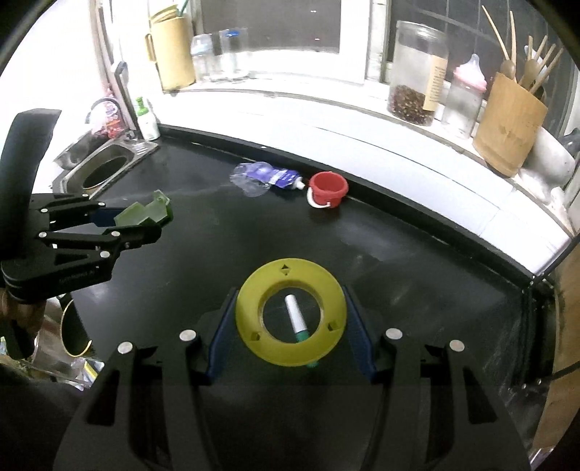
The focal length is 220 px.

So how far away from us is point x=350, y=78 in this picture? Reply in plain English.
Measured from the camera, point x=350, y=78 is 33 cm away.
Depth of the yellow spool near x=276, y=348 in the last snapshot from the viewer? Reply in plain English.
The distance between the camera and the yellow spool near x=276, y=348 in the last snapshot comes out to 10 cm.
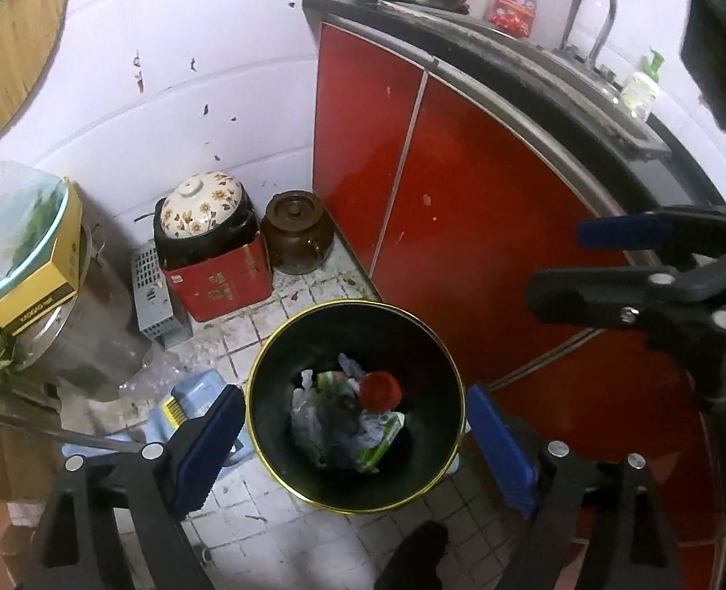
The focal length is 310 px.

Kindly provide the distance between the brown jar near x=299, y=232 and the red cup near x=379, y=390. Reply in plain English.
The straight-line distance between the brown jar near x=299, y=232 and the red cup near x=379, y=390 is 51 cm.
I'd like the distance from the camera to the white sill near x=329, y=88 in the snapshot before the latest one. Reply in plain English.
The white sill near x=329, y=88 in the snapshot before the latest one sits 36 cm from the camera.
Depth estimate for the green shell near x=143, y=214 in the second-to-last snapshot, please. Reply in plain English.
The camera depth at the green shell near x=143, y=214 in the second-to-last snapshot is 17 cm.
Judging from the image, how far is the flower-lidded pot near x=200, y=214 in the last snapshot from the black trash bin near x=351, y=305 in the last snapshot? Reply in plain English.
The flower-lidded pot near x=200, y=214 in the last snapshot and the black trash bin near x=351, y=305 in the last snapshot sit about 47 cm from each other.
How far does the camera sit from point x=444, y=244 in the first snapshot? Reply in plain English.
The camera depth at point x=444, y=244 in the first snapshot is 34 cm.
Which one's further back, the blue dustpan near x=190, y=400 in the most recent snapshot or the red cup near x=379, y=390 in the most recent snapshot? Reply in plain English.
Between the blue dustpan near x=190, y=400 in the most recent snapshot and the red cup near x=379, y=390 in the most recent snapshot, the one lying at greater depth is the blue dustpan.
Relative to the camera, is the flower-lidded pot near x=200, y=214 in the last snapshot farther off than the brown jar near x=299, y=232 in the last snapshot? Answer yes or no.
no
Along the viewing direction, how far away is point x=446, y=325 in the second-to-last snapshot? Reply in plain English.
Seen from the camera, point x=446, y=325 in the second-to-last snapshot lies at a depth of 26 cm.
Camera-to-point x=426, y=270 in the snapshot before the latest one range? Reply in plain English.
Seen from the camera, point x=426, y=270 in the snapshot before the latest one lies at a depth of 31 cm.
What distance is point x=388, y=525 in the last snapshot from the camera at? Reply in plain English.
Relative to the camera, point x=388, y=525 in the last snapshot sits at a depth of 63 cm.
